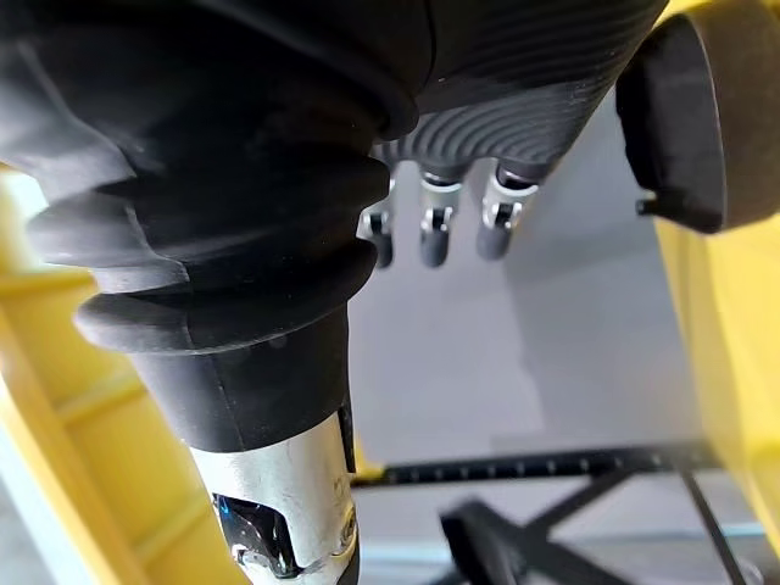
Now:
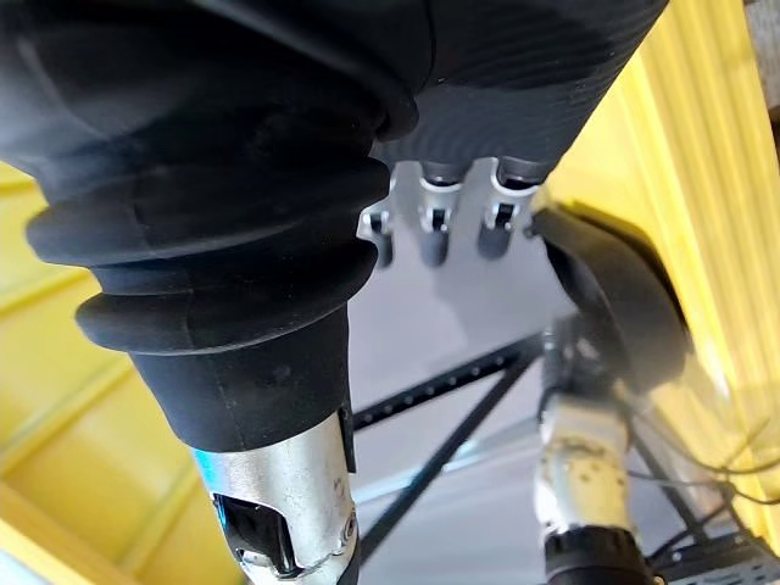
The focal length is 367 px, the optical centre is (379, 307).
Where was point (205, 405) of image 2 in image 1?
on the gripper
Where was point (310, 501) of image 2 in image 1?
moved
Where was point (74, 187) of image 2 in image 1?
on the gripper
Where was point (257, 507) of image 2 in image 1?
on the gripper
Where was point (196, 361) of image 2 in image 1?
on the gripper
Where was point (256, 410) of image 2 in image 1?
on the gripper
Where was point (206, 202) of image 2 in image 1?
on the gripper
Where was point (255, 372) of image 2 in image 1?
on the gripper
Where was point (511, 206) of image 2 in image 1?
on the gripper
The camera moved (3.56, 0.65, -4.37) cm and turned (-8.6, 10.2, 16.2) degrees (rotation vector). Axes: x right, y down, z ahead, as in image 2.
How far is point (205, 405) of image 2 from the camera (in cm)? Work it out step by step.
Match in image 1: it moves with the camera, so can't triangulate
Estimated depth ≈ 7.2 cm
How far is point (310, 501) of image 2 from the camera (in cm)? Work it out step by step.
Match in image 1: it moved, so can't triangulate
Estimated depth ≈ 8.8 cm
